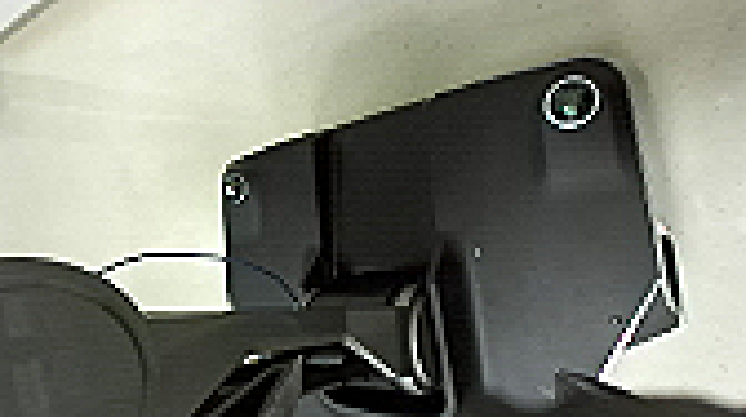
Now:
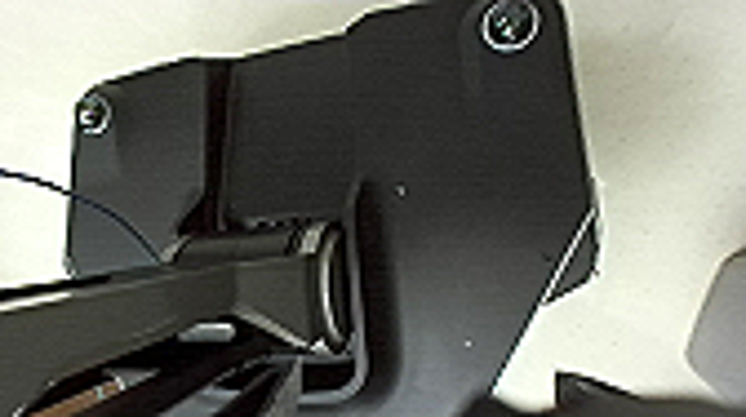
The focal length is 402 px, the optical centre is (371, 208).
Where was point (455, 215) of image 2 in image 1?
[527, 277]
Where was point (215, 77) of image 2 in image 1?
[318, 153]
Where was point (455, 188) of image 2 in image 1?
[526, 253]
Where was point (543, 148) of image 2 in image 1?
[609, 217]
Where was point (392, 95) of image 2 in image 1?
[466, 170]
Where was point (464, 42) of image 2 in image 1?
[527, 124]
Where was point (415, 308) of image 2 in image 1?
[495, 356]
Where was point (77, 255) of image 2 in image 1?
[236, 291]
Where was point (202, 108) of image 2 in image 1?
[312, 180]
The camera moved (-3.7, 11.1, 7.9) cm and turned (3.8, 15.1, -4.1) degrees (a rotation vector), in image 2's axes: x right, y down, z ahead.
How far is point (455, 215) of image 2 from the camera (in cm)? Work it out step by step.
In image 1: (527, 277)
Lens distortion: small
Corrected for the turn = (527, 277) rotated by (-3.8, -15.1, 4.1) degrees = (410, 307)
Disparity in y = 307 − 215 = 92 px
Pixels from centre = 307 − 208 = 99 px
Depth = (focal length × move down − pixels from centre × move ahead) ÷ disparity = (402 × 11.1 − 99 × 7.9) ÷ 92 = (4462.2 − 782.1) ÷ 92 = 3680.1 ÷ 92 = 40.0 cm
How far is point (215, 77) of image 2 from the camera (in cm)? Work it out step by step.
In image 1: (318, 153)
Lens distortion: small
Corrected for the turn = (318, 153) rotated by (-3.8, -15.1, 4.1) degrees = (208, 169)
Disparity in y = 169 − 77 = 92 px
Pixels from centre = 169 − 208 = -39 px
Depth = (focal length × move down − pixels from centre × move ahead) ÷ disparity = (402 × 11.1 − (-39) × 7.9) ÷ 92 = (4462.2 − (-308.1)) ÷ 92 = 4770.3 ÷ 92 = 51.9 cm
